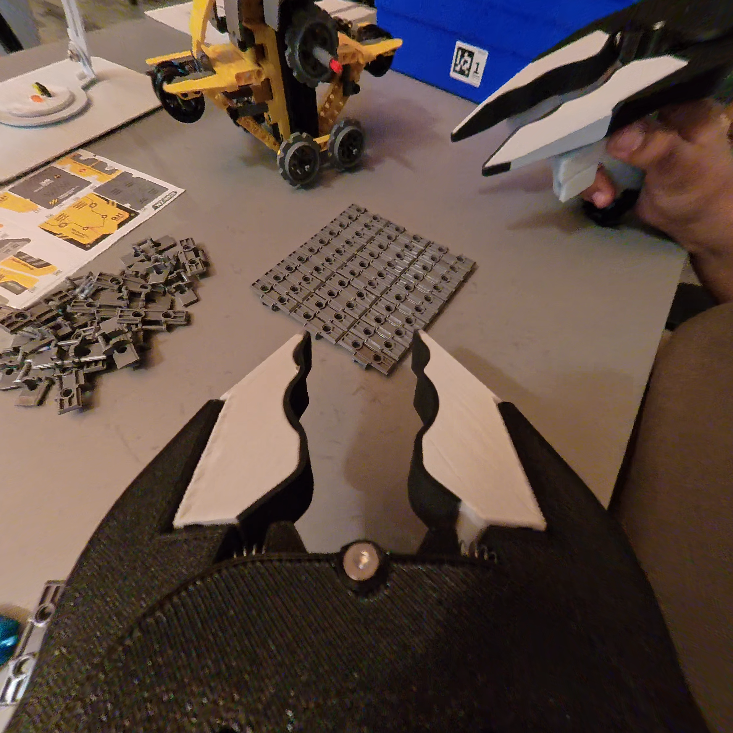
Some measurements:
Question: Could you figure out which of the grey tabletop near (515, 317) and the surface at (449, 639) is farther away?
Answer: grey tabletop near (515, 317)

Question: Tell me: the surface at (185, 29) or the surface at (225, 505), which is nearer the camera?
Answer: surface at (225, 505)

Question: distance from camera to the surface at (225, 197)? Use centimetres. Digits only.
Answer: 26.7

Question: depth from camera for the surface at (62, 461)
Use centimetres. Digits only.
Answer: 16.0

Question: How far would I have to move to get from the grey tabletop near (515, 317) to the surface at (62, 461) in a straight line? Use centimetres. Digits only.
Answer: 28.3

